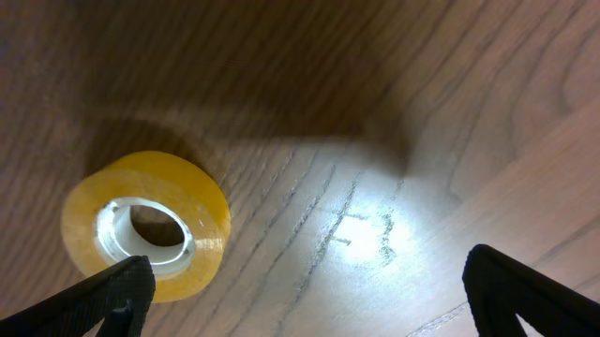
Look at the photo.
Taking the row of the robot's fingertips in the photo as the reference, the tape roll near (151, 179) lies above it.
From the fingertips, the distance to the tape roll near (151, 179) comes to 2 inches.
